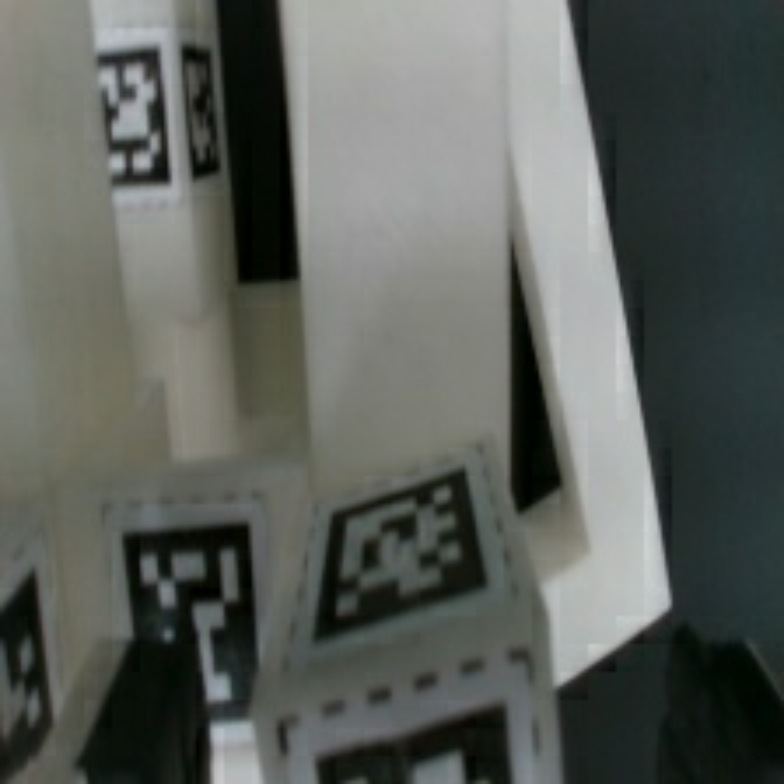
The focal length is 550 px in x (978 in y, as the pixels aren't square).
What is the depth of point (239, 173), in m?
0.173
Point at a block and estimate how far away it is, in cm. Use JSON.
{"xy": [407, 649], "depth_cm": 5.7}
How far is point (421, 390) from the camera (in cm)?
8.3
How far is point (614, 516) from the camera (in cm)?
16.0
